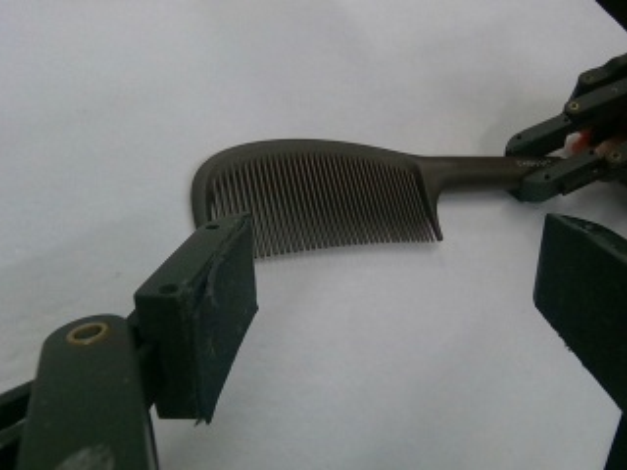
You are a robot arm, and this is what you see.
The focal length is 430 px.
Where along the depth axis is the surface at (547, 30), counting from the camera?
~0.370 meters.
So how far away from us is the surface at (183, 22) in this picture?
~0.206 meters.
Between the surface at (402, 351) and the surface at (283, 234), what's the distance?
~0.067 meters.
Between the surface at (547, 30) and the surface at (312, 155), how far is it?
~0.321 meters.
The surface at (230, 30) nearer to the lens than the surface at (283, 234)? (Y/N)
N.
